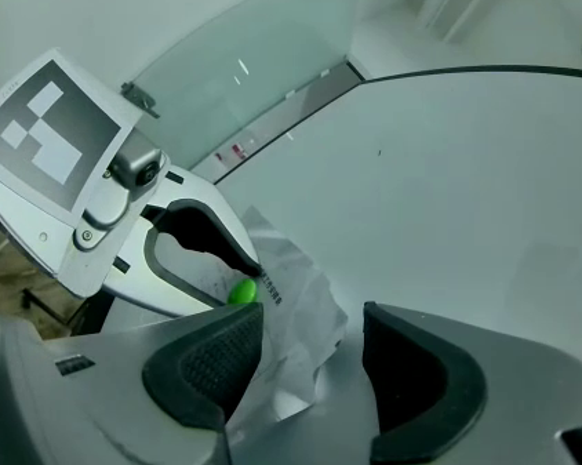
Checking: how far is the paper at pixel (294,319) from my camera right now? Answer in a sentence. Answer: From the lens, the paper at pixel (294,319) is about 0.137 m away.
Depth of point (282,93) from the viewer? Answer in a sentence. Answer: Measured from the camera, point (282,93) is 1.349 m away.
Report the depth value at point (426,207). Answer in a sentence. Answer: The range from the camera to point (426,207) is 0.127 m.
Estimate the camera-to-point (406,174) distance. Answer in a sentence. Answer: Point (406,174) appears at a camera distance of 0.161 m.
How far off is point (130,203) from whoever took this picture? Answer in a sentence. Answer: Relative to the camera, point (130,203) sits at a depth of 0.110 m.
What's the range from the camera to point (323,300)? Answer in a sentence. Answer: Measured from the camera, point (323,300) is 0.133 m away.
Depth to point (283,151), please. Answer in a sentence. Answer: The camera is separated from point (283,151) by 0.428 m.
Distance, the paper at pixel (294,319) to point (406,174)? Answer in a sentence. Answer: A string stretched from the paper at pixel (294,319) to point (406,174) would measure 0.148 m.
